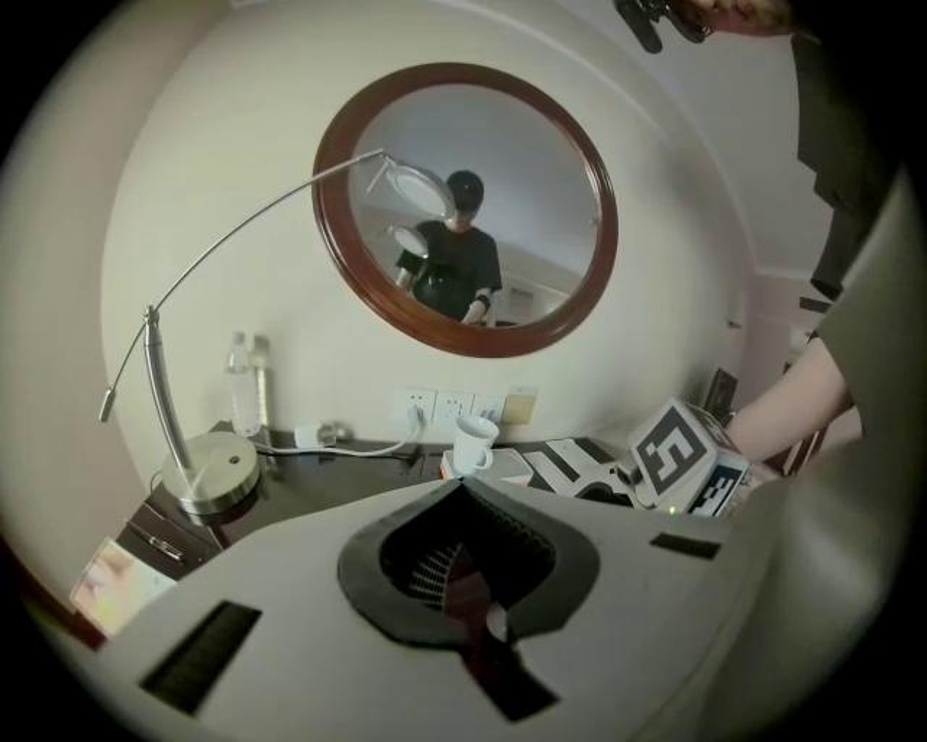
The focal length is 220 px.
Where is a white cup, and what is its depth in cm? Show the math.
Pixel: (471, 460)
Opposite edges: (454, 443), (490, 447)
Size in pixels = √((490 - 454)² + (447 - 443)²) = 36 px
True size ≈ 6.6 cm
Distance from the camera = focal length · true size / size in pixels = 220 · 6.6 / 36 = 40.3 cm
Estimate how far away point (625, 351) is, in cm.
68.5
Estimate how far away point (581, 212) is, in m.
0.49
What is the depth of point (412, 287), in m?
0.42
